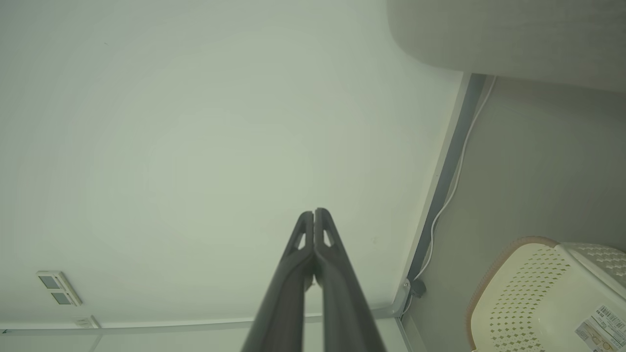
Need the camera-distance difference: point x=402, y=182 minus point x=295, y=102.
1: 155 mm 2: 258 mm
1
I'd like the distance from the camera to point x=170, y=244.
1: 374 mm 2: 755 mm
2
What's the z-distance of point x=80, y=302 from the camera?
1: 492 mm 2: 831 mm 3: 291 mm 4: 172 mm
2
